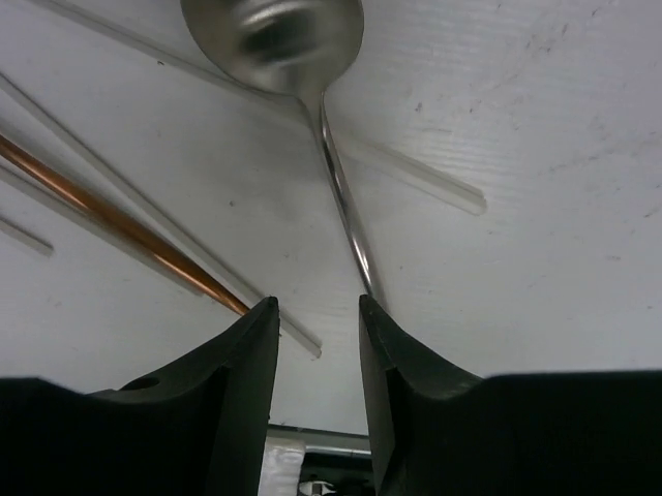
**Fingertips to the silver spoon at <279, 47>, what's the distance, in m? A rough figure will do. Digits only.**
0.09

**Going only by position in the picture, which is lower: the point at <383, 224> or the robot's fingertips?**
the robot's fingertips

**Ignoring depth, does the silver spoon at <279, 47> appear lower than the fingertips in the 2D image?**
no

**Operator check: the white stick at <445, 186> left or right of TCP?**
right

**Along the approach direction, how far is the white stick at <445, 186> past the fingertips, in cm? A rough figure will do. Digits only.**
4

